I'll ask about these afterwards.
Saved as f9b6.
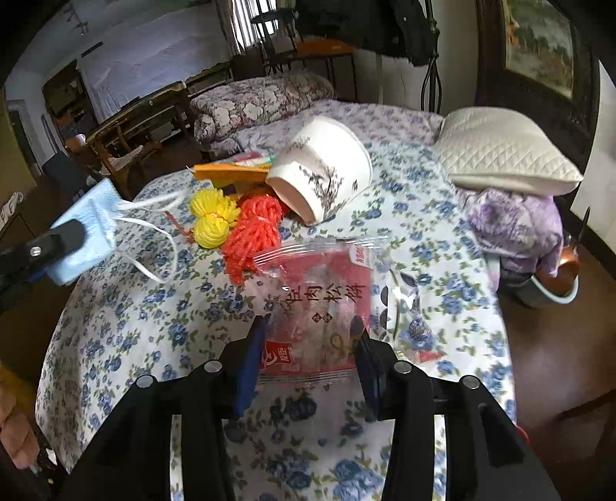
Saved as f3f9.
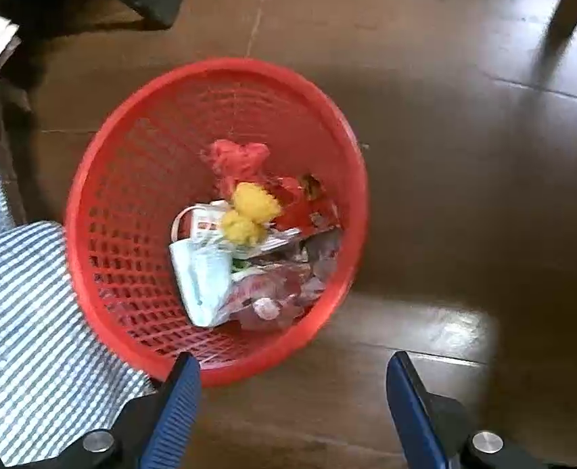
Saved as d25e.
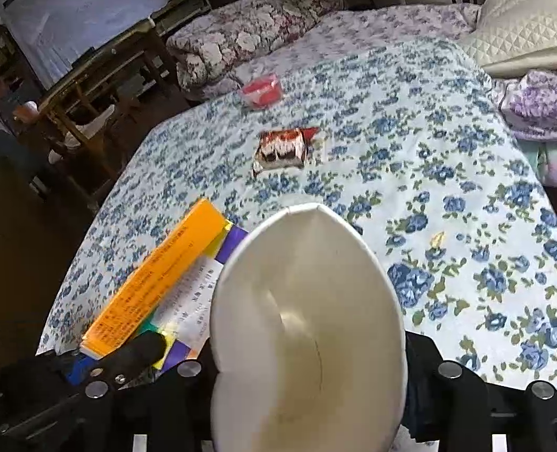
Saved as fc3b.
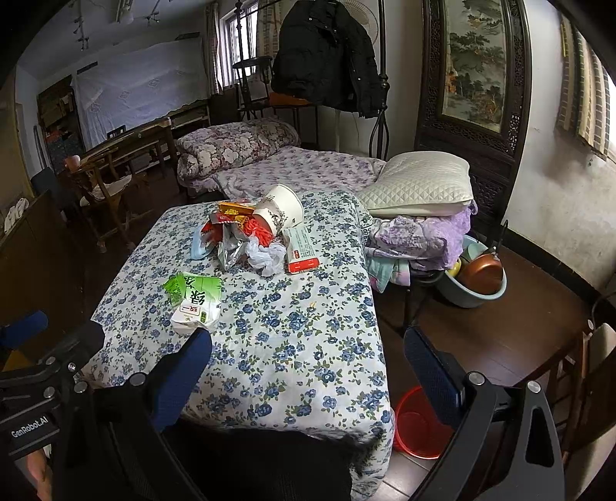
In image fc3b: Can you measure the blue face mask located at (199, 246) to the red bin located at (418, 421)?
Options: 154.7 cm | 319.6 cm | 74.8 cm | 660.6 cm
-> 74.8 cm
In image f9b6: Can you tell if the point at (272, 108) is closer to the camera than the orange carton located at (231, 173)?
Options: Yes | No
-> No
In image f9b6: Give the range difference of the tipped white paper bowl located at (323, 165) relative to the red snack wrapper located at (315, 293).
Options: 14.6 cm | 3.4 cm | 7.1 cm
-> 7.1 cm
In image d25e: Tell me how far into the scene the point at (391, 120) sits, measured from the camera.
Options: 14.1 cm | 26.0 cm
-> 26.0 cm
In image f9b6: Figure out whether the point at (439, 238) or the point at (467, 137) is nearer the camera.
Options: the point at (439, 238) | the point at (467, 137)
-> the point at (439, 238)
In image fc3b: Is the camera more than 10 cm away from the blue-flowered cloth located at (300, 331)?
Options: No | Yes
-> Yes
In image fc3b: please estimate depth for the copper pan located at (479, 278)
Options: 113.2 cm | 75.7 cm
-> 75.7 cm
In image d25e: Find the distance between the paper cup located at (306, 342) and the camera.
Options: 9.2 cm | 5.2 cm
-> 9.2 cm
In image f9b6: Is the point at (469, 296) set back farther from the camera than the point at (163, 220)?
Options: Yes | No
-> No
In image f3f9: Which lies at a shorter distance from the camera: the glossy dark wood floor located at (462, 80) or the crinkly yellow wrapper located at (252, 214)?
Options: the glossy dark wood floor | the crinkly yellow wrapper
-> the crinkly yellow wrapper
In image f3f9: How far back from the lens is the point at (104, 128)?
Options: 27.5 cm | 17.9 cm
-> 27.5 cm
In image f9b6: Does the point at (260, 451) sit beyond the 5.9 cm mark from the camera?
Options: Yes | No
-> Yes
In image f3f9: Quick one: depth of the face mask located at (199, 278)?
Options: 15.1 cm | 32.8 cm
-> 32.8 cm
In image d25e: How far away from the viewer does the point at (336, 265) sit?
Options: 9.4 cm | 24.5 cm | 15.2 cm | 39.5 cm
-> 9.4 cm
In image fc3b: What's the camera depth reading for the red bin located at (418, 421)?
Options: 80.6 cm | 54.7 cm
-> 54.7 cm
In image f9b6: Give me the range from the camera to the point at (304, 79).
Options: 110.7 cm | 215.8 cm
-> 110.7 cm
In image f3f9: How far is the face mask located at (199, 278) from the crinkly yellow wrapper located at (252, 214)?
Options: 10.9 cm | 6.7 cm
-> 6.7 cm
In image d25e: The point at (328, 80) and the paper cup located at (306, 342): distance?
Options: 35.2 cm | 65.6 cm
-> 35.2 cm
